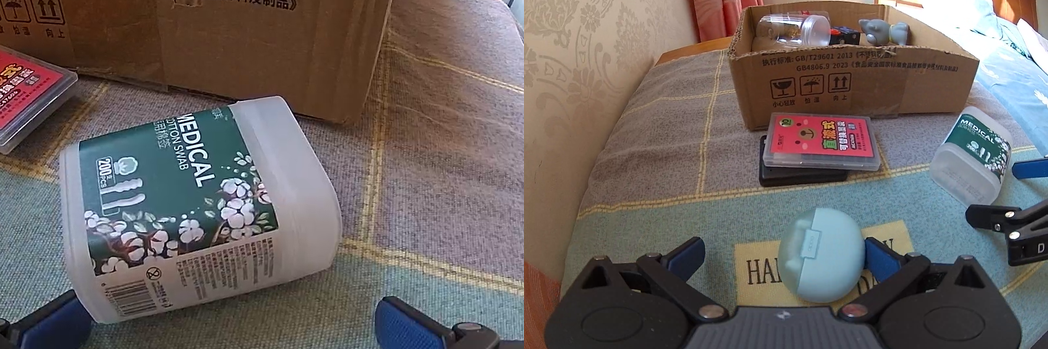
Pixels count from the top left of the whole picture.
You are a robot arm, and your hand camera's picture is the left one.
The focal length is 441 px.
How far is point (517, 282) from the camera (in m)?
0.159
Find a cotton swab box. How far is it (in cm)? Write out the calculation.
Pixel: (189, 205)
Endpoints: (64, 240), (328, 176)
Apparent span = √((328 − 64)² + (240 − 176)²) = 272 px
Actual span ≈ 8.2 cm
Depth = focal length × actual span ÷ apparent span = 441 × 8.2 ÷ 272 = 13.3 cm
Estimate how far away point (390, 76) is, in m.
0.240
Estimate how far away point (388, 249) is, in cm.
17.0
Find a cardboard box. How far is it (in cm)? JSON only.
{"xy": [177, 27], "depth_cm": 18.8}
